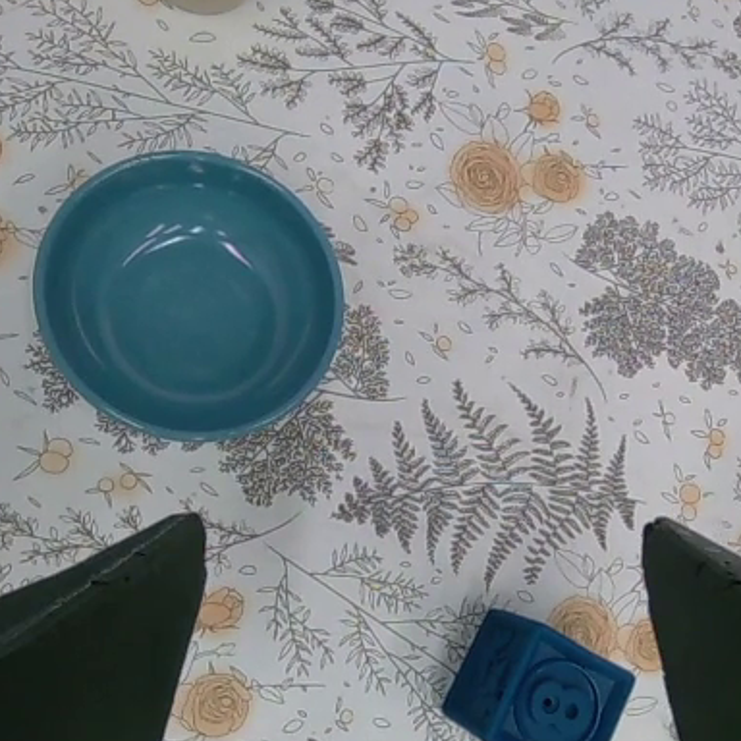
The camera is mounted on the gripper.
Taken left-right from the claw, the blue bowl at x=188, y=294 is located 0.103 metres to the left.
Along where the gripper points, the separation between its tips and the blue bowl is 0.174 metres.
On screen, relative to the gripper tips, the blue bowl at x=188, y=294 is higher.
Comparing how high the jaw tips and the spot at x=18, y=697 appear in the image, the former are higher.
